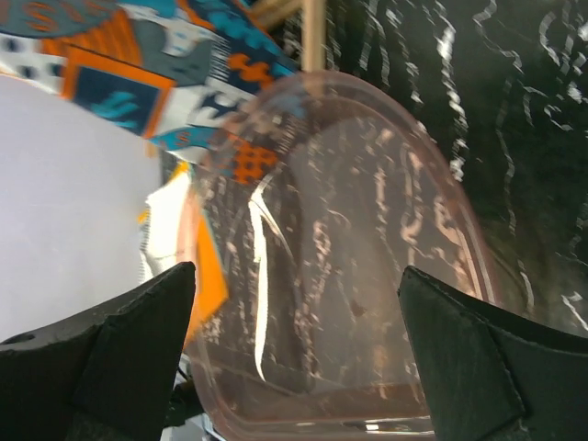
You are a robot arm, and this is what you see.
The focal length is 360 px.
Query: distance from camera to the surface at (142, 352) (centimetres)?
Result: 10
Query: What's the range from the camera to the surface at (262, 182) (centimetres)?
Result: 54
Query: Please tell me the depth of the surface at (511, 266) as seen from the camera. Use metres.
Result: 0.30
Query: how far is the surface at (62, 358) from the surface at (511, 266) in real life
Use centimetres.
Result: 32
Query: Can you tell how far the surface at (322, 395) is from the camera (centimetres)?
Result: 46
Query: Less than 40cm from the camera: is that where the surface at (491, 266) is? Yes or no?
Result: Yes.
